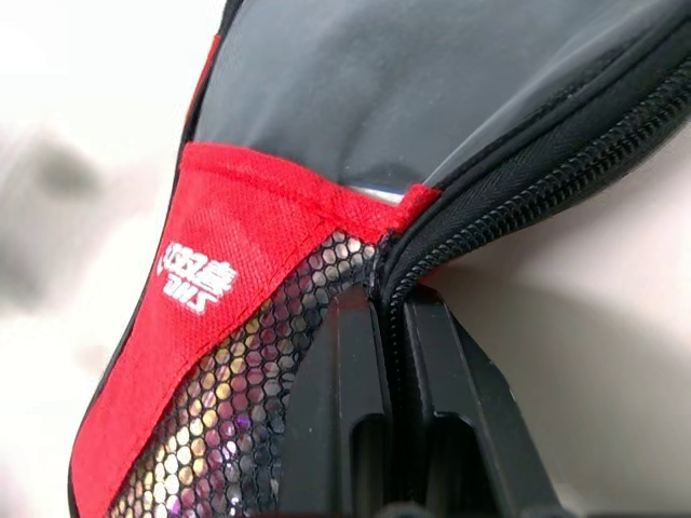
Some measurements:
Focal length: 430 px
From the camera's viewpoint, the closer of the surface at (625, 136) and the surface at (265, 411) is the surface at (625, 136).
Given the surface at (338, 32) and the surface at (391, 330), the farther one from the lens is the surface at (338, 32).
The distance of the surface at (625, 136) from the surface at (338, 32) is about three inches.
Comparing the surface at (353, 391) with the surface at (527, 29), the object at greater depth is the surface at (527, 29).
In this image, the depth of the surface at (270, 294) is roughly four inches.
